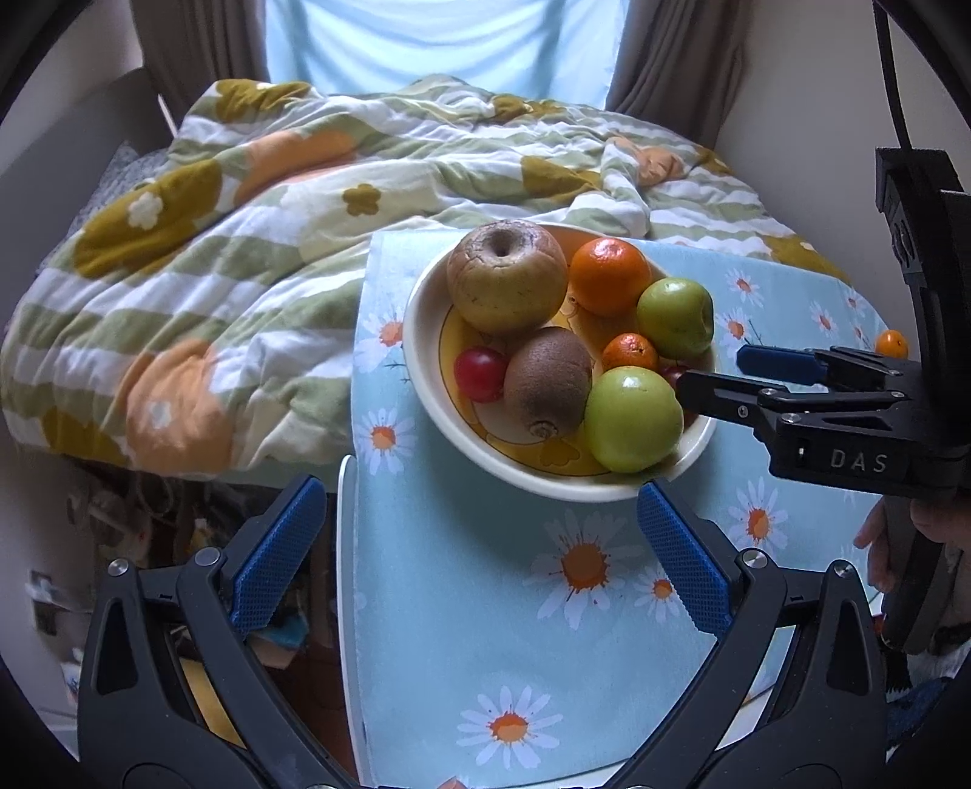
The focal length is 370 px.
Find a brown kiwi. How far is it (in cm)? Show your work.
Pixel: (551, 374)
Edges: (534, 435), (562, 328)
Size in pixels = √((562 - 534)² + (435 - 328)²) = 111 px
Actual size ≈ 5.9 cm
Depth = focal length × actual size / size in pixels = 370 × 5.9 / 111 = 19.7 cm
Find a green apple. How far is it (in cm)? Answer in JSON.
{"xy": [632, 420], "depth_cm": 16.3}
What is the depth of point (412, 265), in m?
0.276
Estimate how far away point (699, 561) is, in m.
0.066
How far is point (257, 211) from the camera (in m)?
0.498
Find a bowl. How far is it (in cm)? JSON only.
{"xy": [558, 467], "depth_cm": 19.5}
